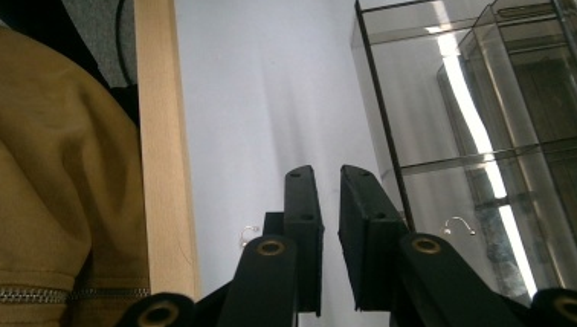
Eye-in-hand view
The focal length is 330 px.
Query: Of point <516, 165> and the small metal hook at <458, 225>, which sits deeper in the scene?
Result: The small metal hook at <458, 225>.
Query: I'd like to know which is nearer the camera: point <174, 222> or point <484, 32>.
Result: Point <484, 32>.
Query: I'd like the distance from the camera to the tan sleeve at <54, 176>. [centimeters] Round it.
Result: 21 centimeters.
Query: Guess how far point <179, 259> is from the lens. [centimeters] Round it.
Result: 23 centimeters.
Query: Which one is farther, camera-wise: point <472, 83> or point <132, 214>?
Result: Point <132, 214>.
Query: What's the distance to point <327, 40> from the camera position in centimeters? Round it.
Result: 25 centimeters.
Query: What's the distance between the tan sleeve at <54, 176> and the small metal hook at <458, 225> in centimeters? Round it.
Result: 26 centimeters.
